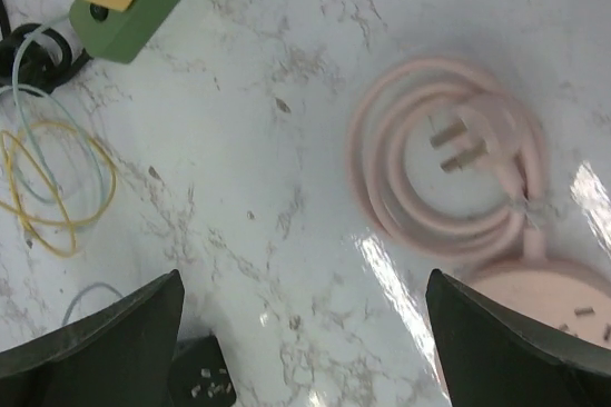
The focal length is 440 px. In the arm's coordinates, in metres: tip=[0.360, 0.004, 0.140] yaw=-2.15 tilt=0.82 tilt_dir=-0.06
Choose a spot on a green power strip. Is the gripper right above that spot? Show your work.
Green power strip: at (115, 36)
Where the gripper would land: (405, 223)
Gap right in the picture ≈ -0.201 m
Gap up in the picture ≈ 0.122 m
Picture right, in the arm's axes = (cos(yaw), sin(yaw)) = (cos(-2.15), sin(-2.15)) = (-0.547, -0.837)
Picture up, in the arm's axes = (-sin(yaw), cos(yaw)) = (0.837, -0.547)
Move = gap right · picture right + gap up · picture up = -0.201 · (-0.547, -0.837) + 0.122 · (0.837, -0.547) = (0.212, 0.102) m
Target = tip + move = (0.360, 0.004) + (0.212, 0.102) = (0.572, 0.106) m
Distance to move = √(0.212² + 0.102²) = 0.235 m
Lined up (within 0.02 m)? 0.235 ≥ 0.02, so no
